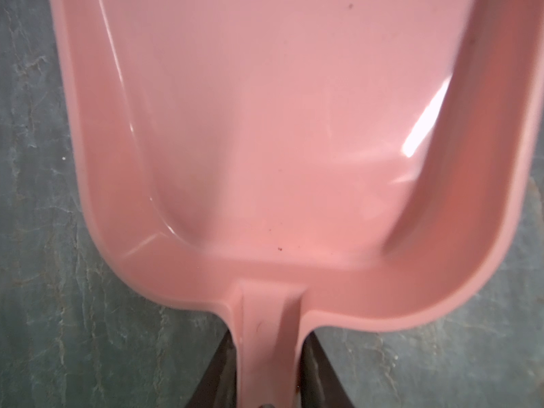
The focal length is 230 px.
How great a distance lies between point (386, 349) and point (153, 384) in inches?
4.54

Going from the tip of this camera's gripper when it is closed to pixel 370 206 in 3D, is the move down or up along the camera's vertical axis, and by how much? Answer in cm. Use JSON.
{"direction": "up", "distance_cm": 5.1}

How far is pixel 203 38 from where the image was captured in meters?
0.107

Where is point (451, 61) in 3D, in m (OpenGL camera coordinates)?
(0.068, 0.051, -0.088)

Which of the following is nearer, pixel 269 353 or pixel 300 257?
pixel 269 353

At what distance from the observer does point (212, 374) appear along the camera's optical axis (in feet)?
0.223

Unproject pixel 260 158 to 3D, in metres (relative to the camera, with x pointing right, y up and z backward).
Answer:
(-0.005, 0.020, -0.106)

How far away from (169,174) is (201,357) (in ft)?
0.281

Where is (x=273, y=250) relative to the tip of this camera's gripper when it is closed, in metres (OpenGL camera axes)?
(0.002, 0.032, -0.012)

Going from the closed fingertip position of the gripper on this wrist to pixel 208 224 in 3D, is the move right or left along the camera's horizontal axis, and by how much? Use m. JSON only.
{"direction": "left", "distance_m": 0.029}

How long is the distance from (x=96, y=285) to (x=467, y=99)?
191 mm

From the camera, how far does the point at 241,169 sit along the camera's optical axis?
0.108 metres

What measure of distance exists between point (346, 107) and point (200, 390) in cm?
10.7

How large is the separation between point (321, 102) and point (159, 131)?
78 mm

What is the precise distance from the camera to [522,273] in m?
0.094

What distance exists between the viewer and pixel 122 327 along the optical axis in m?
0.119

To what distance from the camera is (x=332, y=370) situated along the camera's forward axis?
7.0cm

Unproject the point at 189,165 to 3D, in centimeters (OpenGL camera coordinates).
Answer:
(-4.0, 1.7, -11.2)

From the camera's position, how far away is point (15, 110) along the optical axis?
136 millimetres

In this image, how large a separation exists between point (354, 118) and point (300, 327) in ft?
0.264

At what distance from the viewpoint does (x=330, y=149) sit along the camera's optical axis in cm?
10.0

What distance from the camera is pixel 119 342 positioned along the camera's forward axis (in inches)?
4.70

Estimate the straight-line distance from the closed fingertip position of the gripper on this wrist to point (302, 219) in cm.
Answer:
4.9
